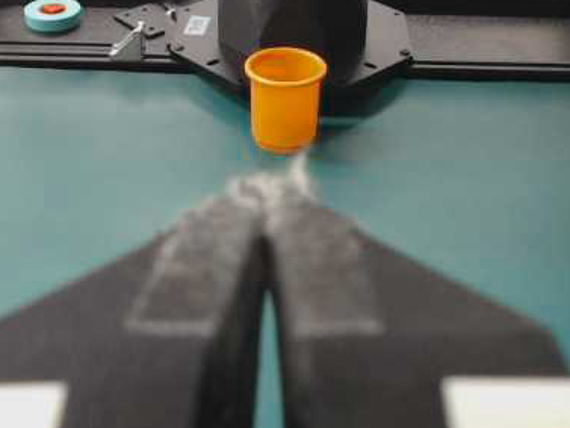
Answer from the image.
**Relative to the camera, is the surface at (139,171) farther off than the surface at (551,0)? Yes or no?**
No.

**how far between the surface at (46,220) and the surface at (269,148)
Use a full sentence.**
The distance of the surface at (46,220) from the surface at (269,148) is about 17.5 cm.

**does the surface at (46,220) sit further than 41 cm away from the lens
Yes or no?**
Yes.

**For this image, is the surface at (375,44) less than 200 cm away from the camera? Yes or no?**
Yes.

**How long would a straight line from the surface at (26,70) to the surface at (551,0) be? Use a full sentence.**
The distance of the surface at (26,70) from the surface at (551,0) is about 49.3 cm.

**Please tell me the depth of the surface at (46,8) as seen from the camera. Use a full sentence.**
The depth at the surface at (46,8) is 90.4 cm.

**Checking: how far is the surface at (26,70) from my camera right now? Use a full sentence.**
Relative to the camera, the surface at (26,70) sits at a depth of 81.6 cm.

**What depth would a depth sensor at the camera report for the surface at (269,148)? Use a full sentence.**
The z-distance from the camera to the surface at (269,148) is 72.1 cm.

